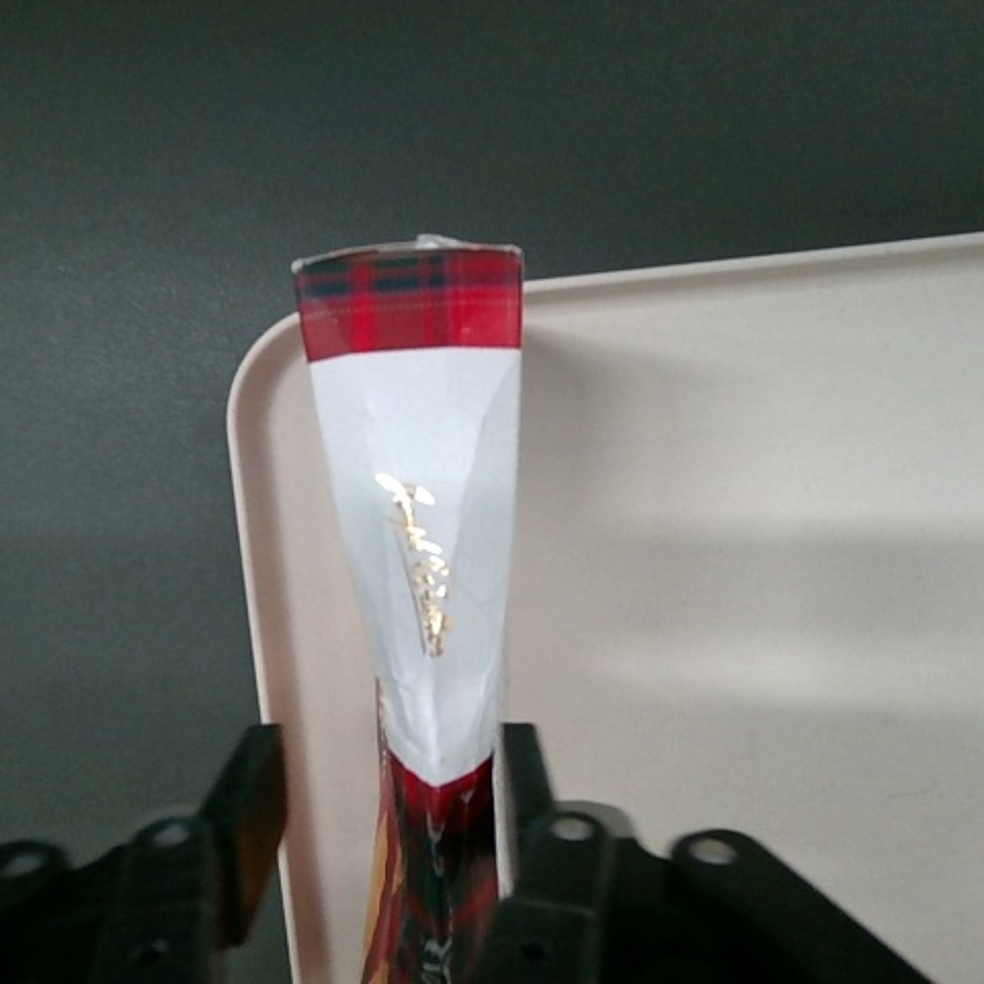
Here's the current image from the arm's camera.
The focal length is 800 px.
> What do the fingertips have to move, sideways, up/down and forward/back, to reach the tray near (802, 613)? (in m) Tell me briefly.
About 0.119 m right, 0.008 m up and 0.071 m forward.
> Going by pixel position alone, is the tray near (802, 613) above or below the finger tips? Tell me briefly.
The tray near (802, 613) appears above the finger tips in the photo.
